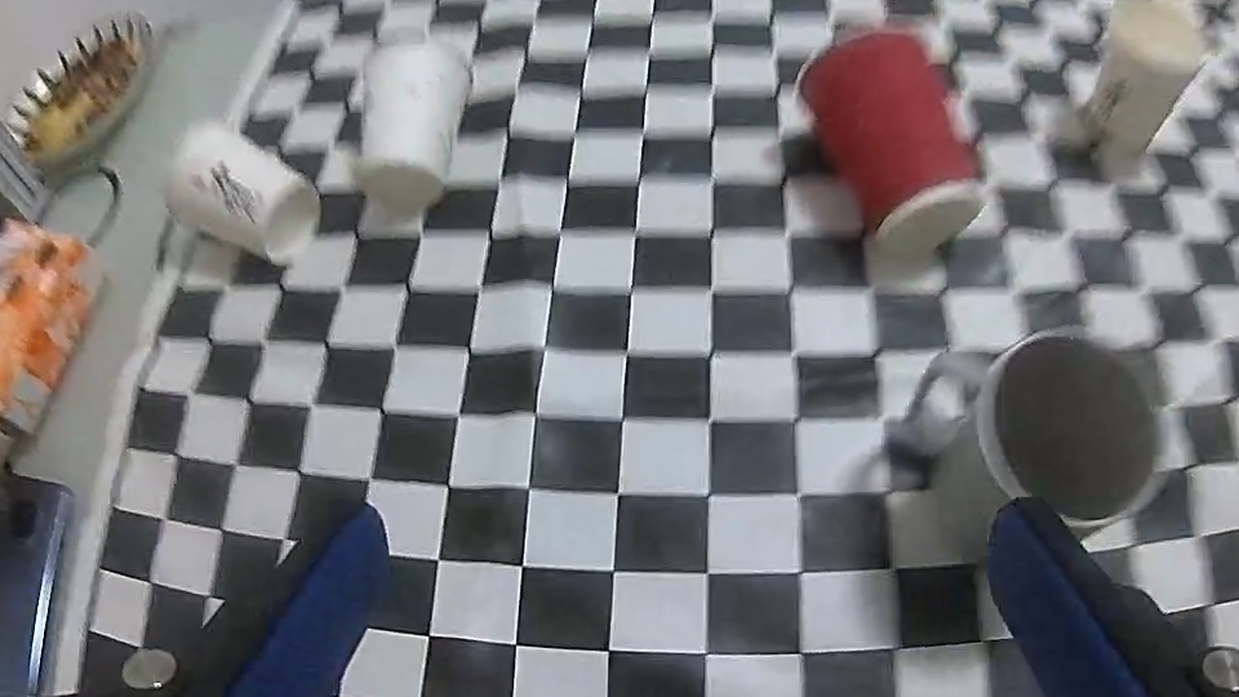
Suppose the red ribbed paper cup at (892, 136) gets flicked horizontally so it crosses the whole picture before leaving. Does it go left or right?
left
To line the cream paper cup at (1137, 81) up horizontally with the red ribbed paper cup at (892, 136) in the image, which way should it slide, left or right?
left
